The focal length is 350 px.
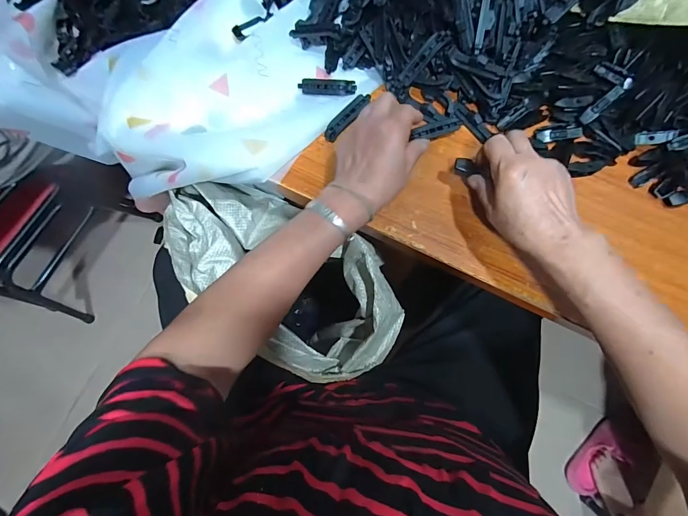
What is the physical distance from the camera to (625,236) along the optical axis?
0.401 metres

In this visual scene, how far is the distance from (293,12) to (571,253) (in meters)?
0.452

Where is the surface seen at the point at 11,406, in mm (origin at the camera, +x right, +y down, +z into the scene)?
(-1165, 519, 1209)

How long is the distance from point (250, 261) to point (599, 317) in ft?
1.007

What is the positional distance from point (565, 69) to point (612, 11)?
69mm

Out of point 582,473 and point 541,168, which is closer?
point 541,168

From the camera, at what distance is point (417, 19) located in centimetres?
41.6

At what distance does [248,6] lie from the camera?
1.517 ft

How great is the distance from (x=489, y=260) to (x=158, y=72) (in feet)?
1.511

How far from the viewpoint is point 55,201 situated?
0.744m

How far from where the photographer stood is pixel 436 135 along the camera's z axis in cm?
43.0

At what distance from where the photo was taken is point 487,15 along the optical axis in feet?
1.266

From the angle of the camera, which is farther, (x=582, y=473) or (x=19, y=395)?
(x=19, y=395)

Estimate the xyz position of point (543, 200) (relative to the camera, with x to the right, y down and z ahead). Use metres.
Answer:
(0.180, -0.052, 0.312)

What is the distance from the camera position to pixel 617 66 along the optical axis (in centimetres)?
40.8

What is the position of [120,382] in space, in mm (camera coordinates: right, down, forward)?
(-165, 92, 256)

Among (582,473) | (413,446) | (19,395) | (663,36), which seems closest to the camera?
(413,446)

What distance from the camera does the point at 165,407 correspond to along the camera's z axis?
0.233 m

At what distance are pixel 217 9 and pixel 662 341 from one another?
23.26 inches

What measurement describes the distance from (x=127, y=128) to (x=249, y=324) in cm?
32.7

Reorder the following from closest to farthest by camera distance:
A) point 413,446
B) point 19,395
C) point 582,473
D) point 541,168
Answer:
1. point 413,446
2. point 541,168
3. point 582,473
4. point 19,395

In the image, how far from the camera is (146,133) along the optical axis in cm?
44.2

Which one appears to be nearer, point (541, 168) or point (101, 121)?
point (541, 168)
